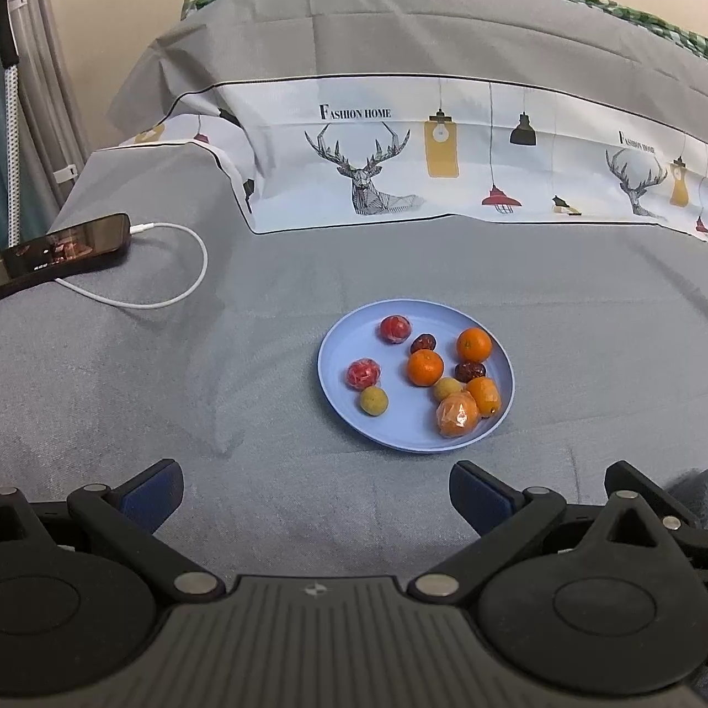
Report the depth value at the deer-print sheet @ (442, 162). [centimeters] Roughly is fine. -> 66 cm
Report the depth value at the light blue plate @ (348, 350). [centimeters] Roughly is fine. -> 43 cm
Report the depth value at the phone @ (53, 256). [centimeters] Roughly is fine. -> 30 cm
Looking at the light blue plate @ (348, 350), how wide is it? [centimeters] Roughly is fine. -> 20 cm
